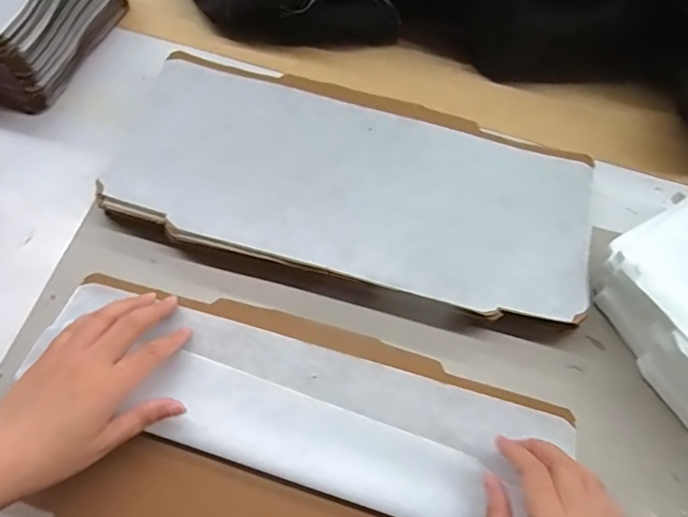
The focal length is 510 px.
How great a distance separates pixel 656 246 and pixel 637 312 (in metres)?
0.056

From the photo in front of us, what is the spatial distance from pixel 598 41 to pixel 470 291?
0.306m

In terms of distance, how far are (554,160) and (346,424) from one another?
0.299 meters

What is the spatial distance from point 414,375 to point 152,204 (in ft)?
0.892

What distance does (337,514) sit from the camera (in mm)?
373

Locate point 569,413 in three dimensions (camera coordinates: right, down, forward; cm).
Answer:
(18.4, 12.6, 41.5)

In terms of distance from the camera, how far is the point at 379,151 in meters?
0.477

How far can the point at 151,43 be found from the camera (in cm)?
51.7

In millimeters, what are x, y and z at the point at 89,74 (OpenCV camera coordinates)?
(-262, -189, 525)

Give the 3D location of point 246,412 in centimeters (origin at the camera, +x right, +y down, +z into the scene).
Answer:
(-7.6, 12.0, 39.7)

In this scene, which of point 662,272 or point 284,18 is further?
point 284,18

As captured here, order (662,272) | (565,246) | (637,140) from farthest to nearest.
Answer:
(637,140), (565,246), (662,272)

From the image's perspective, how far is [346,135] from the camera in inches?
19.19

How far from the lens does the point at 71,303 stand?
42.3 cm

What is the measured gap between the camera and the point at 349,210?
0.449 meters

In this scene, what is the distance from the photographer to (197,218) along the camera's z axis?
451mm

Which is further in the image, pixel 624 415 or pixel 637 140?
pixel 637 140

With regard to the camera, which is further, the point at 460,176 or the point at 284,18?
the point at 284,18

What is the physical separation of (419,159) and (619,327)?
22.9cm

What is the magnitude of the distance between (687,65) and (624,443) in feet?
1.226

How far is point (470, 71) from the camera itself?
1.849 feet

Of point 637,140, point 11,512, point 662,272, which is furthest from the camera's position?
point 637,140

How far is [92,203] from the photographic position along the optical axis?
464mm
